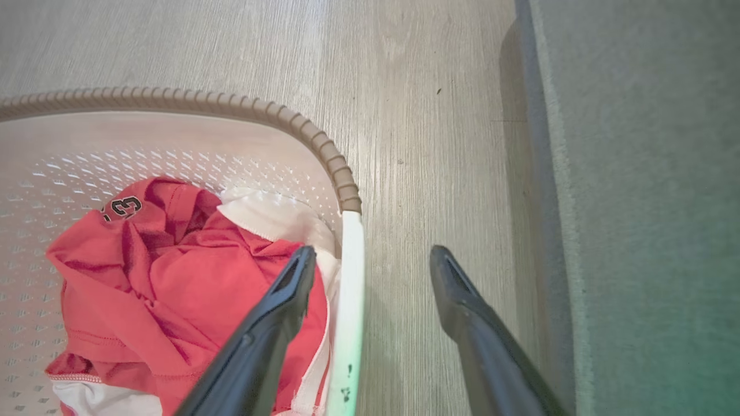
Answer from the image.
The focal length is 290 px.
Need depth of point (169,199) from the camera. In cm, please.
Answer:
approx. 22.5 cm
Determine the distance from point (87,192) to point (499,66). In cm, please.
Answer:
approx. 38.2 cm
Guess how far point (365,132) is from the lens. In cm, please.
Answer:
approx. 28.8 cm
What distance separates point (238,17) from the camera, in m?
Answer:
approx. 0.355 m
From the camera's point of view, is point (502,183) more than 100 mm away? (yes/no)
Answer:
yes
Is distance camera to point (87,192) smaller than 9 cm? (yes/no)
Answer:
no
